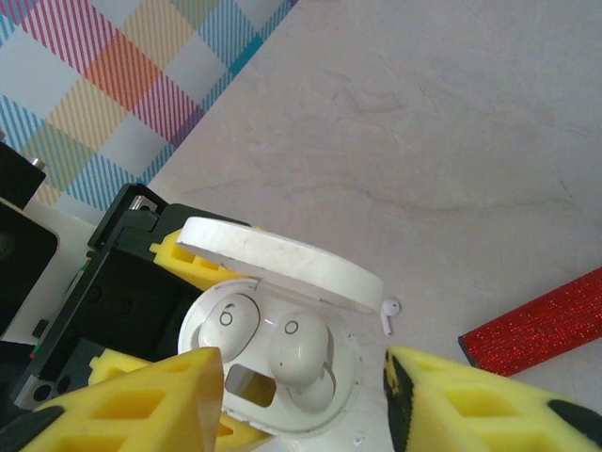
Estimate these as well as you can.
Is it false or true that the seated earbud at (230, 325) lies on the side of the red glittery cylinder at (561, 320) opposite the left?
false
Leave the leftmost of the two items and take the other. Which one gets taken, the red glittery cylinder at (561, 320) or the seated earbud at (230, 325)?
the red glittery cylinder
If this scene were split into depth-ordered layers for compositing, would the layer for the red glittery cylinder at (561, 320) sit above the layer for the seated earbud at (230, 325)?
no
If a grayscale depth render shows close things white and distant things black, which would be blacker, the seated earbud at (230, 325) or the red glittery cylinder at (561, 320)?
the red glittery cylinder
